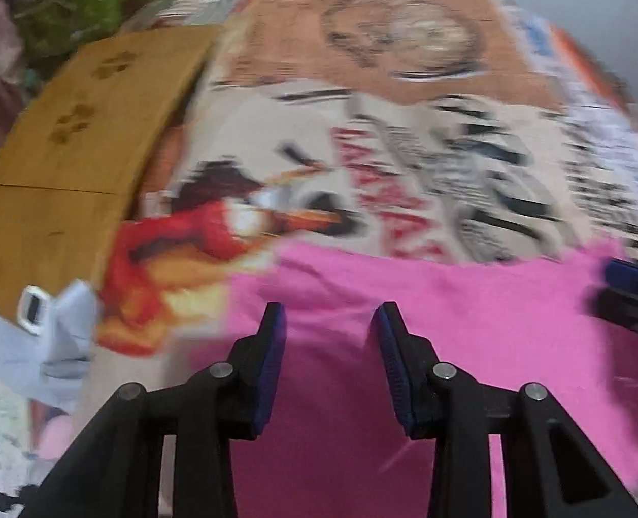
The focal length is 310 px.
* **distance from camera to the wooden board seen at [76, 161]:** 10.9 inches
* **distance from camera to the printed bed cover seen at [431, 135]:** 10.7 inches
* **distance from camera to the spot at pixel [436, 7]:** 12.6 inches
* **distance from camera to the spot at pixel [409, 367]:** 3.2 inches
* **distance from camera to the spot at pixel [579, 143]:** 8.5 inches
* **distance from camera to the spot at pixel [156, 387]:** 5.3 inches
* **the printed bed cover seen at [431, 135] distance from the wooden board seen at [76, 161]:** 15.8 inches
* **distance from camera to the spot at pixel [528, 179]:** 7.9 inches
